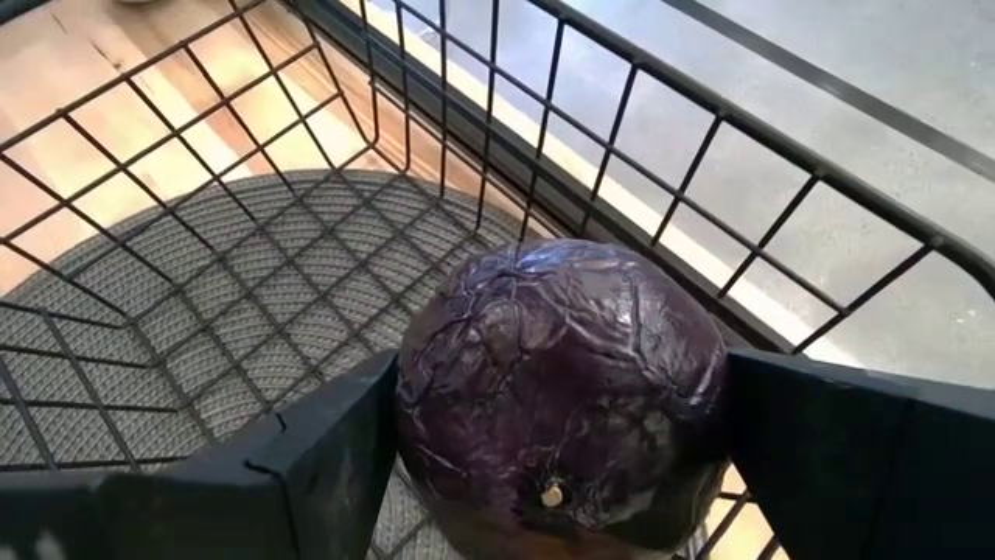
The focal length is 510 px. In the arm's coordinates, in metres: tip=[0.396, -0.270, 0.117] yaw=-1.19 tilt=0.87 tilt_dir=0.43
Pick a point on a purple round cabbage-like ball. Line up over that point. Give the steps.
Purple round cabbage-like ball: at (563, 391)
Going straight down, the gripper lands at: (556, 367)
Offset right in the picture: about 0.000 m
Offset up in the picture: about -0.014 m
Picture right, in the arm's axes = (cos(yaw), sin(yaw)) = (cos(-1.19), sin(-1.19)) = (0.372, -0.928)
Picture up, in the arm's axes = (-sin(yaw), cos(yaw)) = (0.928, 0.372)
Move = offset right * picture right + offset up * picture up = 0.000 * (0.372, -0.928) + (-0.014) * (0.928, 0.372) = (-0.013, -0.005) m
Target = tip + move = (0.396, -0.270) + (-0.013, -0.005) = (0.383, -0.275) m
Distance to move = sqrt((-0.013)^2 + (-0.005)^2) = 0.014 m
Lined up before moving (within 0.02 m)? 0.014 < 0.02, so yes
